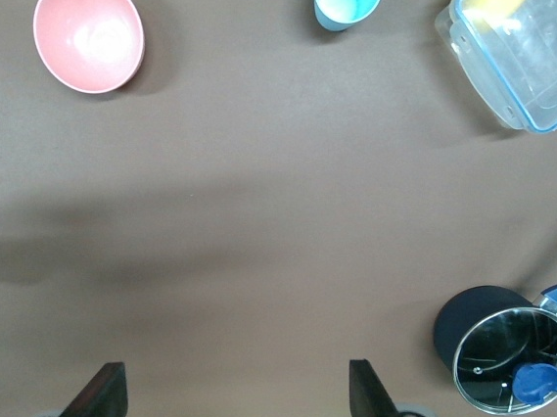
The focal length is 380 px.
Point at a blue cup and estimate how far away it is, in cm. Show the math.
Location: (339, 10)
Edges: (315, 11), (372, 11)
Apparent size = 372 − 315 = 57 px
True size ≈ 6.7 cm
Depth = focal length × true size ÷ apparent size = 380 × 6.7 ÷ 57 = 44.7 cm
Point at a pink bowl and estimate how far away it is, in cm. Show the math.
Location: (89, 37)
Edges: (35, 42), (143, 42)
Apparent size = 143 − 35 = 108 px
True size ≈ 13.2 cm
Depth = focal length × true size ÷ apparent size = 380 × 13.2 ÷ 108 = 46.4 cm
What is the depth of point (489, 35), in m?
0.453
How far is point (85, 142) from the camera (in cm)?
54.9
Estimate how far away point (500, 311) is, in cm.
50.5
